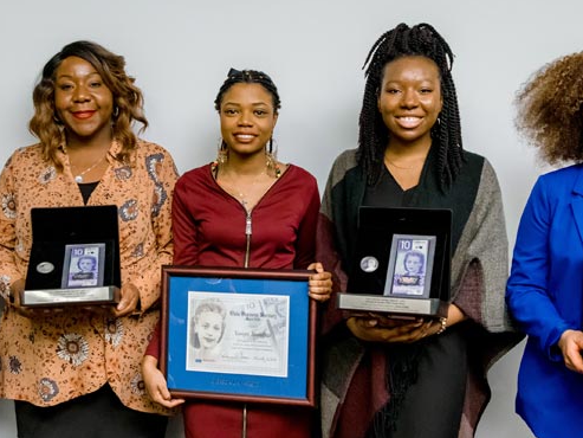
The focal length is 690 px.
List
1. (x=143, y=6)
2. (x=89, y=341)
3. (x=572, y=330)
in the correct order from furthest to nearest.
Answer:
1. (x=143, y=6)
2. (x=89, y=341)
3. (x=572, y=330)

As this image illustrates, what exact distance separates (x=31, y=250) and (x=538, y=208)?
1.38 meters

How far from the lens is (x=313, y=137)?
2.51 meters

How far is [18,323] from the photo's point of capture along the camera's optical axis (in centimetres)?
203

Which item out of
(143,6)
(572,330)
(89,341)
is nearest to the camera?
(572,330)

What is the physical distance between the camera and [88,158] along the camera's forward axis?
209 cm

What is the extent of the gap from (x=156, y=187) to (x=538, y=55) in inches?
56.5

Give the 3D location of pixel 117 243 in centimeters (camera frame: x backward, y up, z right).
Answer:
(-188, -7, -48)

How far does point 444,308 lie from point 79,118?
46.1 inches

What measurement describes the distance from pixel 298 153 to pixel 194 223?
0.63m

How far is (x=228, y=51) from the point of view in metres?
2.49

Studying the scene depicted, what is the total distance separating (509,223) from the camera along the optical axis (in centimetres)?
256

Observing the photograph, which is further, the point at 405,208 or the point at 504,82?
the point at 504,82

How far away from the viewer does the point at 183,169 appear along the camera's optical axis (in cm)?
249

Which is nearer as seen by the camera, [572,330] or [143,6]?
[572,330]

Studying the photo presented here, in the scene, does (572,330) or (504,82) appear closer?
(572,330)

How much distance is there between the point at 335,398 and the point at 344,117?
1047 millimetres

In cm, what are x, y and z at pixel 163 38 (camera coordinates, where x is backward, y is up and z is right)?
(-247, 64, -46)

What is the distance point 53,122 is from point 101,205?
38cm

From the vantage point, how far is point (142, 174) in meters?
2.08

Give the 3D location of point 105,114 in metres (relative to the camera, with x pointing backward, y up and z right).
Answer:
(-2.07, 0.31, -0.56)

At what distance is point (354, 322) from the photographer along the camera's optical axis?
1820mm

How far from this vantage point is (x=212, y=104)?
2494mm
